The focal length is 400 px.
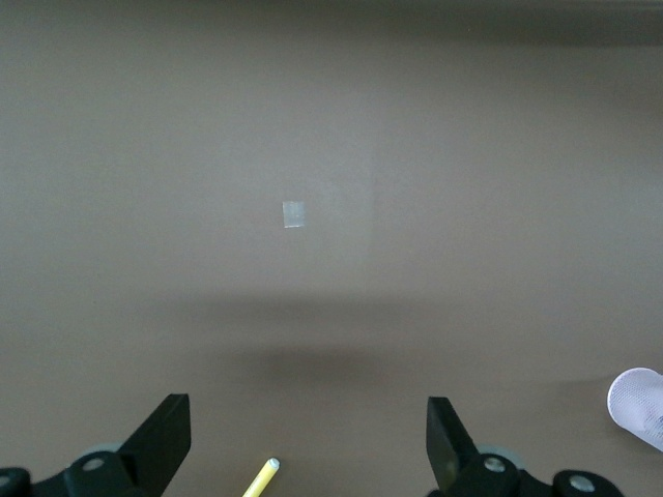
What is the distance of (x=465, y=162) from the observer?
0.476 meters

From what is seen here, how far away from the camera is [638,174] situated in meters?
0.488

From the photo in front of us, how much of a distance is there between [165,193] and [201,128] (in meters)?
0.085

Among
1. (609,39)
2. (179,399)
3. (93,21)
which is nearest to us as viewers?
(179,399)

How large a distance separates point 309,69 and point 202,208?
20.2 cm

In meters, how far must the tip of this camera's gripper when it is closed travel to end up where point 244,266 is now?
0.322

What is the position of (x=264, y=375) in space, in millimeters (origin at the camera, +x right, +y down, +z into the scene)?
(-83, 145, 476)

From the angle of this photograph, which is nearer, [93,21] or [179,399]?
[179,399]

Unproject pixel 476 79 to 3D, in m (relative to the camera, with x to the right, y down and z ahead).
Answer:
(0.167, -0.206, 0.472)

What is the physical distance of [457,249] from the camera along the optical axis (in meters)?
0.481

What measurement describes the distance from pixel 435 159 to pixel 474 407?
0.305 m

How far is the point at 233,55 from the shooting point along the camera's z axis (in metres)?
0.456

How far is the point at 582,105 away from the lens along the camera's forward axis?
0.480 meters

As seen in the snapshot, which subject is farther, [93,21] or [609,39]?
[609,39]

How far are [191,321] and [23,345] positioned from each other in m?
0.194

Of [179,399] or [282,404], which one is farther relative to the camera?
[282,404]

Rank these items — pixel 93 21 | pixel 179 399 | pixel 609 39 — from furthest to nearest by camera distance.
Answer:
pixel 609 39
pixel 93 21
pixel 179 399

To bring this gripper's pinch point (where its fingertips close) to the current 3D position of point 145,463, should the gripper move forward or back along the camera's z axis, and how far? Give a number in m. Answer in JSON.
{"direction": "back", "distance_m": 0.048}

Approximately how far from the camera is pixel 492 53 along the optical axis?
472mm

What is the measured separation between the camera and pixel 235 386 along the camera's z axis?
18.69 inches

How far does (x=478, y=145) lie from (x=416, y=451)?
0.379 meters

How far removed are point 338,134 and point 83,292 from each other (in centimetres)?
34.7

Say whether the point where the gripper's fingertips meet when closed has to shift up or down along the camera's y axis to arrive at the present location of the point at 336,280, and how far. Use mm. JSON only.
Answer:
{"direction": "up", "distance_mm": 30}

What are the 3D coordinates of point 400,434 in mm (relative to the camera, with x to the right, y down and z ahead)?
(80, 222, 488)

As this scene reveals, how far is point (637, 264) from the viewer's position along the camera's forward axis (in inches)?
19.42

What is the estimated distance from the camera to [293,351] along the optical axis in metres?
0.476

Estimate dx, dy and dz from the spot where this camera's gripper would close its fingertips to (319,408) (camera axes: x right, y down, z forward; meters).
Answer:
(-0.008, 0.125, 0.317)
